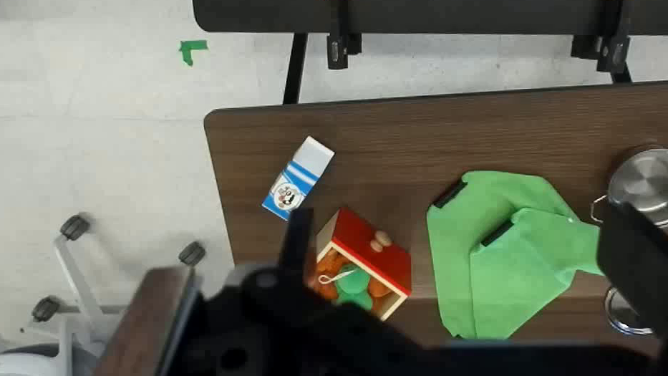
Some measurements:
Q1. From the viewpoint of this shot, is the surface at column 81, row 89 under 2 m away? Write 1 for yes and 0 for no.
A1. 1

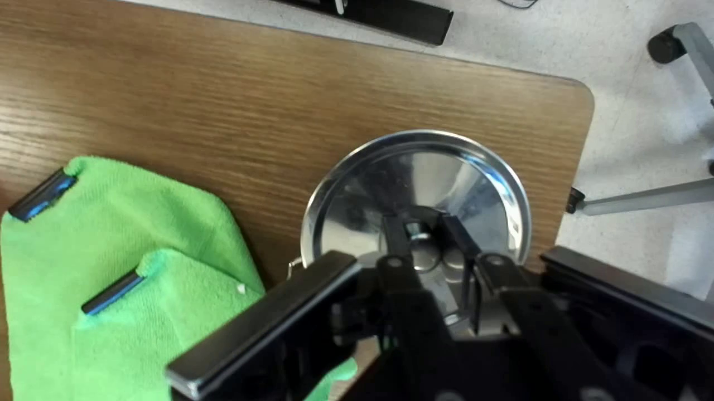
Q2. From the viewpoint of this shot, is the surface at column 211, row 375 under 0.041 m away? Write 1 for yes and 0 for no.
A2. 0

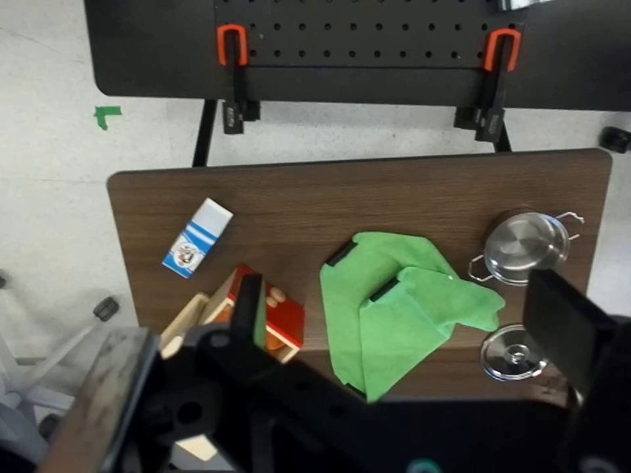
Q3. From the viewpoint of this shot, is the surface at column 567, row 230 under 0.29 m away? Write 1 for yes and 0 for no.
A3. 0

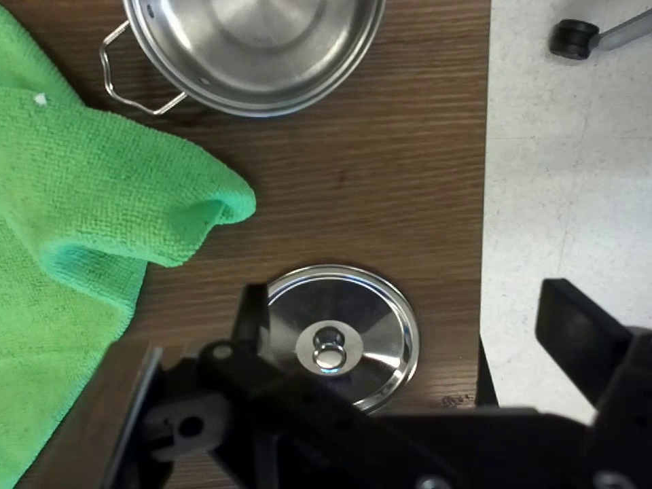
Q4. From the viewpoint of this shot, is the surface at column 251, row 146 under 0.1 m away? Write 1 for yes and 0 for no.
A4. 0

